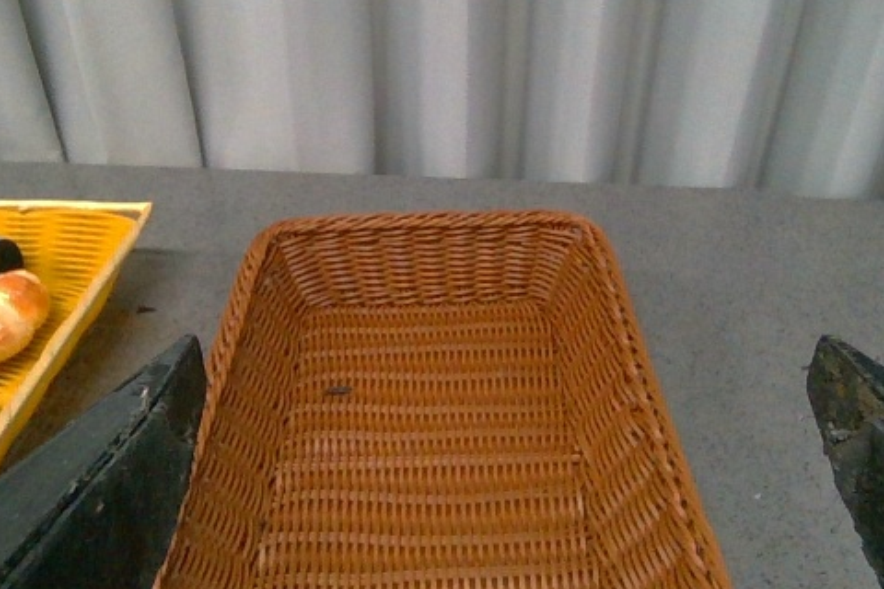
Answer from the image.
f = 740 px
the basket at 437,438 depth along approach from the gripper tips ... 21.4cm.
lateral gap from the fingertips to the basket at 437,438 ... Left: 0.6cm.
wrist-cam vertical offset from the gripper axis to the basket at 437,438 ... Down: 26.3cm.
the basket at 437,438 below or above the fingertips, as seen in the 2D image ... Below.
